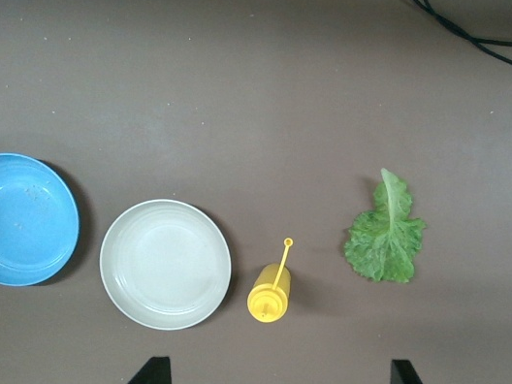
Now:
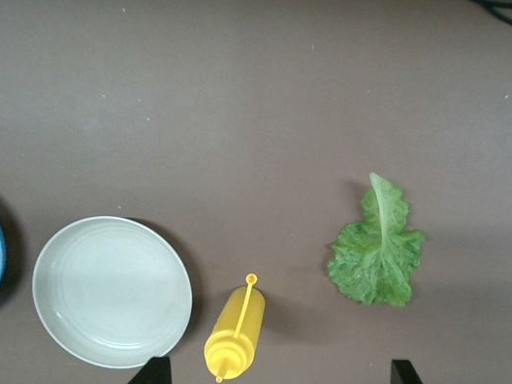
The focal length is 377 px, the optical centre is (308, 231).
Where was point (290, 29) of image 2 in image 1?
[319, 56]
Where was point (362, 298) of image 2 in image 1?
[372, 275]
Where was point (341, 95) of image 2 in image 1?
[358, 108]
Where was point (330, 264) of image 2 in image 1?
[346, 245]
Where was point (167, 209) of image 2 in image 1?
[213, 197]
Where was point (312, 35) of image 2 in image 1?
[336, 61]
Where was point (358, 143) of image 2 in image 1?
[371, 146]
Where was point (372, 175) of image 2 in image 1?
[383, 170]
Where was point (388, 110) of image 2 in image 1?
[396, 120]
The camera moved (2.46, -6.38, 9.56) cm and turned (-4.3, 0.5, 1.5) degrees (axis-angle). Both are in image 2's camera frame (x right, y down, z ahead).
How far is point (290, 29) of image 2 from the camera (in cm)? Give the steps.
Match in image 1: (319, 56)
Lens distortion: small
Corrected for the turn = (319, 56) rotated by (4.3, -0.5, -1.5) degrees = (311, 20)
Shift in x = 311 - 290 = 21 px
Pixels from centre = 311 - 308 = 3 px
Depth = (focal length * move right - pixels from centre * move ahead) / shift = (377 * 2.46 - 3 * 9.56) / 21 = (927.42 - 28.68) / 21 = 898.74 / 21 = 42.8 cm
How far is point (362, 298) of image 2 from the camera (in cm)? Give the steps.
Match in image 1: (372, 275)
Lens distortion: small
Corrected for the turn = (372, 275) rotated by (4.3, -0.5, -1.5) degrees = (369, 245)
Shift in y = 245 - 298 = -53 px
Pixels from centre = 245 - 231 = 14 px
Depth = (focal length * move down - pixels from centre * move ahead) / shift = (377 * (-6.38) - 14 * 9.56) / (-53) = (-2405.26 - 133.84) / (-53) = -2539.1 / (-53) = 47.9 cm
